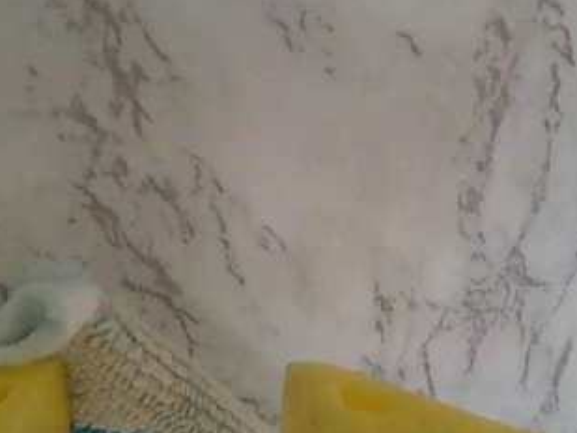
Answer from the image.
Operator: what is distance of pixel <273, 187> to the camera
Give it in meters. Return JSON.
Robot: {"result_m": 0.091}
Operator: what is distance of pixel <424, 0> to the camera
Give it in meters. Return JSON.
Robot: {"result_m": 0.085}
Operator: what is distance of pixel <344, 292> to the camera
Give it in meters. Return JSON.
Robot: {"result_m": 0.108}
Operator: what is distance of pixel <70, 254> to the camera
Give it in meters. Return JSON.
Robot: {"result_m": 0.082}
Operator: what is distance of pixel <351, 6> to the camera
Give it in meters. Return JSON.
Robot: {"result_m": 0.081}
Operator: what is distance of pixel <271, 83> to the camera
Give it in meters. Return JSON.
Robot: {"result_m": 0.082}
Operator: How far is pixel <357, 368> from me, looking through this camera (meters)? Return JSON.
Robot: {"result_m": 0.120}
